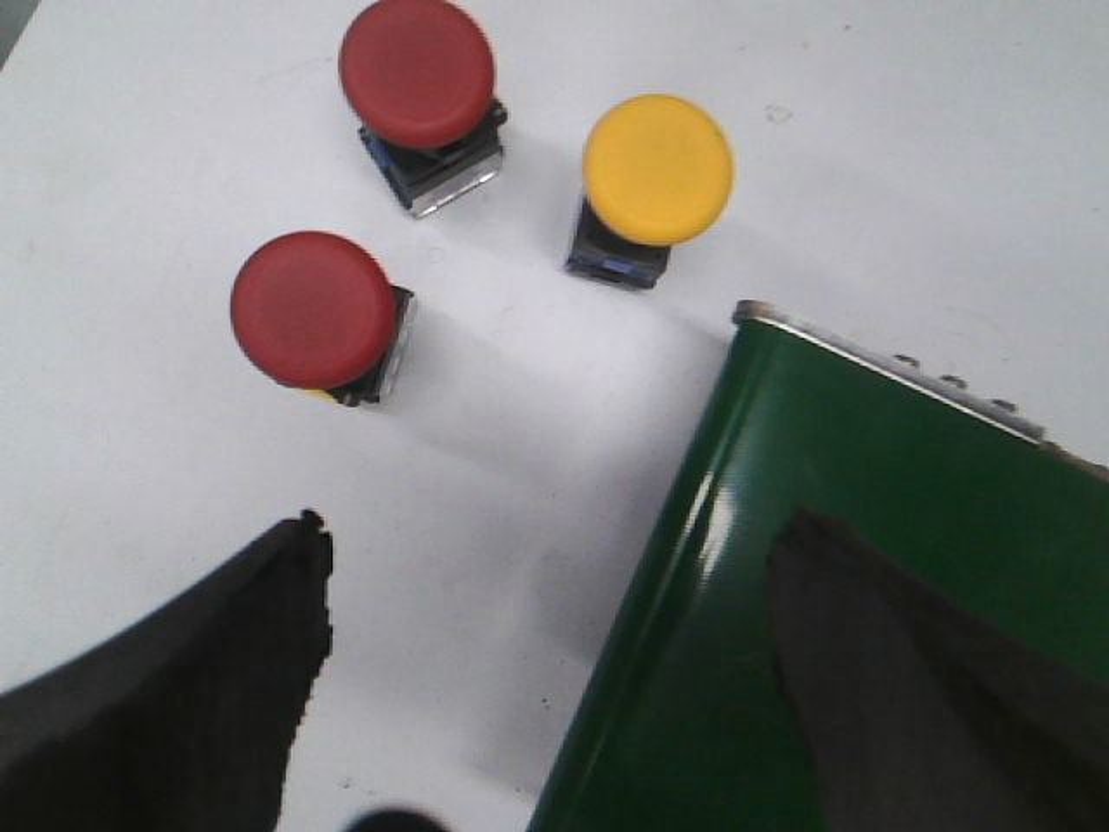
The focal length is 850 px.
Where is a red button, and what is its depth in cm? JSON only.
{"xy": [413, 56], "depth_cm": 21.0}
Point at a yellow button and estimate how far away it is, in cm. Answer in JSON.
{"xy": [655, 165], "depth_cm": 21.2}
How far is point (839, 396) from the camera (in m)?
0.216
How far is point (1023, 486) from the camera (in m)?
0.219
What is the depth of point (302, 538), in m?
0.111
